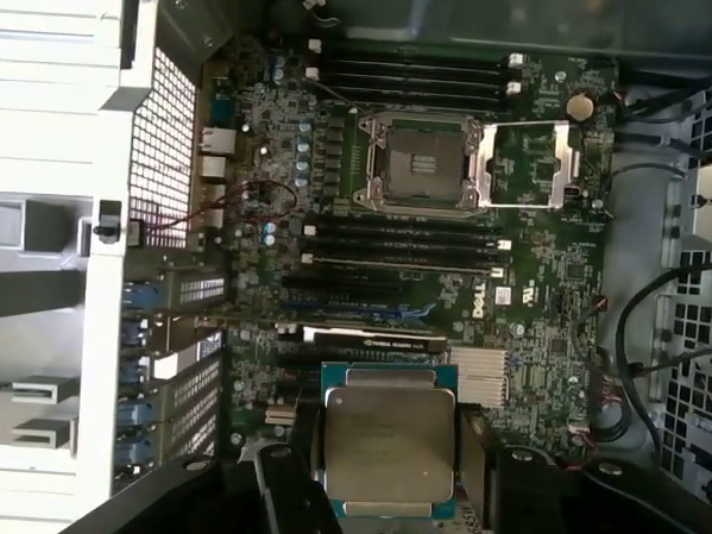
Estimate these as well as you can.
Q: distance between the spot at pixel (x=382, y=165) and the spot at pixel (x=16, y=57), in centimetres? 31.4 cm
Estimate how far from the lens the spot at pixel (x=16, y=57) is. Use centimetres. 38.3 cm
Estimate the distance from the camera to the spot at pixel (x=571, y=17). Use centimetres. 31.1 cm
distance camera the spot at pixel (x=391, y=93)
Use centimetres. 35.7 cm
